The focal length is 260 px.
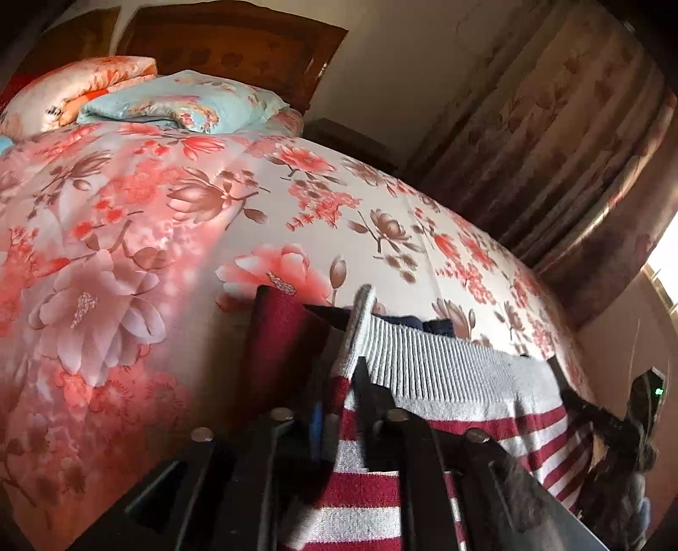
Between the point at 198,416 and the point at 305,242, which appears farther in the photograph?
the point at 305,242

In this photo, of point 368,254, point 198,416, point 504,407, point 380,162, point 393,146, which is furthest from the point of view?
point 393,146

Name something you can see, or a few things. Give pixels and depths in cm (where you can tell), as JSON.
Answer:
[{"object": "pink floral sheet", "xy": [190, 212], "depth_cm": 16.0}, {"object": "white ribbed hem", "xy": [449, 360], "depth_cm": 15.7}, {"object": "wooden headboard", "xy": [228, 46]}, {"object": "light blue pillow", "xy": [186, 101], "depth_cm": 46.0}, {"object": "orange floral quilt", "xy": [76, 89]}]

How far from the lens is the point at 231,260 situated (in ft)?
0.514

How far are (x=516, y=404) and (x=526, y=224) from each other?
724 millimetres

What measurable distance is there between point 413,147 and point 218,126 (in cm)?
133.1

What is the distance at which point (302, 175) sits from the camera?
266 millimetres

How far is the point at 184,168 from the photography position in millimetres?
180

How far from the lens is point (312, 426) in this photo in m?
0.076

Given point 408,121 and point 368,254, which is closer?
point 368,254

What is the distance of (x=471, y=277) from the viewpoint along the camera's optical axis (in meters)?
0.302

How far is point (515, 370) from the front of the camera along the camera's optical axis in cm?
18.1

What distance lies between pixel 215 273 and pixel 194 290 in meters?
0.018

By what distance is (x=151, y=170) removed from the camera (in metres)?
0.162

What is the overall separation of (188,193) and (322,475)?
0.666 ft

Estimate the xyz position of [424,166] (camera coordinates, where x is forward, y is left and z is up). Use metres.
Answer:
(1.309, -0.506, 0.738)

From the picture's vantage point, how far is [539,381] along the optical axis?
18.8cm

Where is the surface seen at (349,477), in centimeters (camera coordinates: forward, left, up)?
(9.0, -0.5, -7.6)
